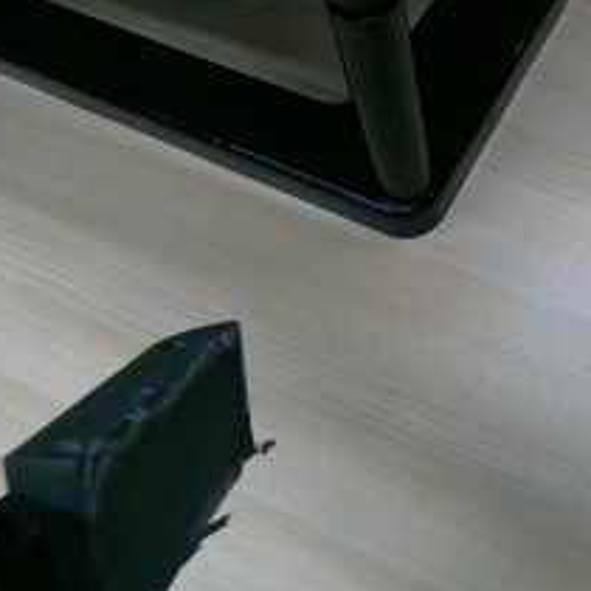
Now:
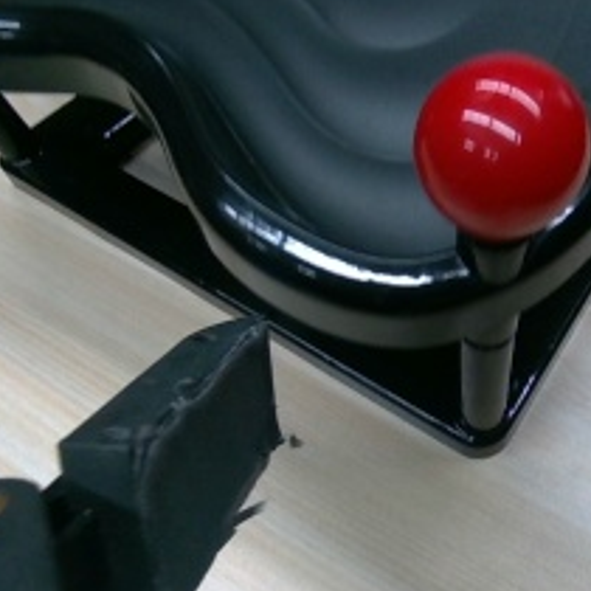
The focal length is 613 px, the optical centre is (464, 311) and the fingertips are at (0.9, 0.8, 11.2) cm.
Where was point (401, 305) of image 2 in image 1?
out of view
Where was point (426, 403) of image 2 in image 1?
[337, 178]
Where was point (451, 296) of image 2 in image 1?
out of view
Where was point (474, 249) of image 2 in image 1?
out of view
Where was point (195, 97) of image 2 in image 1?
out of view
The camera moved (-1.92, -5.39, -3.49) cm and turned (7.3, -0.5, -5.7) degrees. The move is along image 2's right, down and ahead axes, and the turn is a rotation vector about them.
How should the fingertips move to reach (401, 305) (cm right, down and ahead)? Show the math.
Match in image 1: out of view, so can't triangulate
Depth ≈ 13.2 cm
Right of the camera = (x - centre x) * depth / focal length = (401 - 464) * 13.2 / 613 = -1.4 cm
Down from the camera = (y - centre y) * depth / focal length = (305 - 311) * 13.2 / 613 = -0.1 cm
From the fingertips = (right, down, depth) - fingertips = (-1.4, -0.1, 13.2) - (0.9, 0.8, 11.2) = (-2.3, -0.9, 2.0) cm
Would the fingertips close on that exact spot? no
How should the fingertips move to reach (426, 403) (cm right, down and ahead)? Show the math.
Match in image 1: (337, 178)
Lens distortion: small
Without the rotation = (337, 178) rotated by (-7.3, 0.5, 5.7) degrees = (355, 247)
Shift in y = 247 - 403 = -156 px
Pixels from centre = 247 - 311 = -64 px
Depth = (focal length * move down - pixels from centre * move ahead) / shift = (613 * (-5.39) - (-64) * (-3.49)) / (-156) = (-3304.07 - 223.36) / (-156) = -3527.43 / (-156) = 22.6 cm
Right of the camera = (x - centre x) * depth / focal length = (426 - 464) * 22.6 / 613 = -1.4 cm
Down from the camera = (y - centre y) * depth / focal length = (403 - 311) * 22.6 / 613 = 3.4 cm
From the fingertips = (right, down, depth) - fingertips = (-1.4, 3.4, 22.6) - (0.9, 0.8, 11.2) = (-2.3, 2.6, 11.4) cm
Would the fingertips close on that exact spot? no
